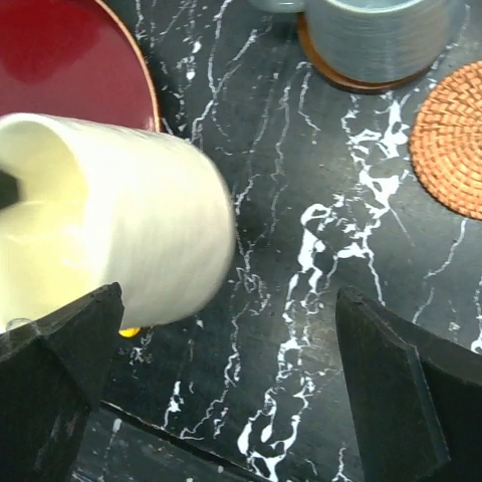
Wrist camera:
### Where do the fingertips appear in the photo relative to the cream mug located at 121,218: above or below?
below

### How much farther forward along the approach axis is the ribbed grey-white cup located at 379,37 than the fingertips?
approx. 15.4 cm

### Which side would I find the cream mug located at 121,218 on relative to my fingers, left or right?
left

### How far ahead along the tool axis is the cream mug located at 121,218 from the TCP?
approx. 2.5 cm

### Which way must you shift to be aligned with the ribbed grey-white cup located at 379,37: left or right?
right

